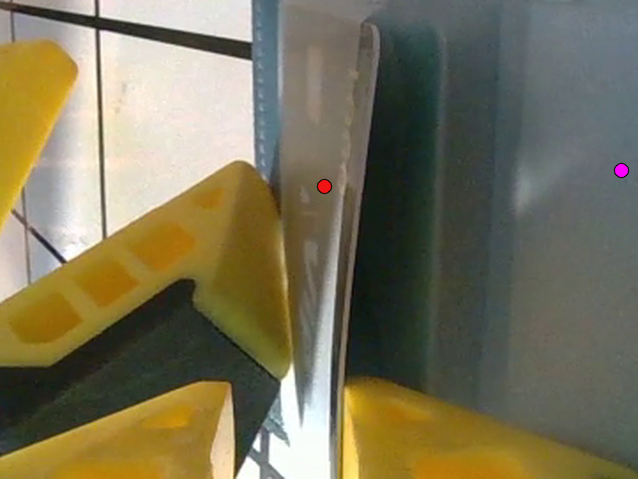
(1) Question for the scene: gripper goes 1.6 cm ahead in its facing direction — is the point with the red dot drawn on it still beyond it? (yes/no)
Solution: Yes.
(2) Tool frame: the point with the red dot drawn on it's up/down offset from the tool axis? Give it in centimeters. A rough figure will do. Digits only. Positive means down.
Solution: -2
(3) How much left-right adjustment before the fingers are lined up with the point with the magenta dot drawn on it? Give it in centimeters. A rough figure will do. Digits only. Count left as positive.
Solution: -4
